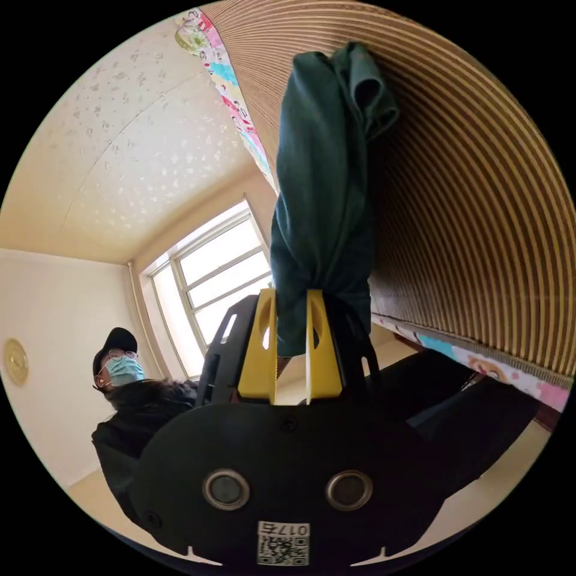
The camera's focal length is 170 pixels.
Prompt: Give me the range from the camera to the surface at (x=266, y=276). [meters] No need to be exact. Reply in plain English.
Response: 1.8 m, roughly.

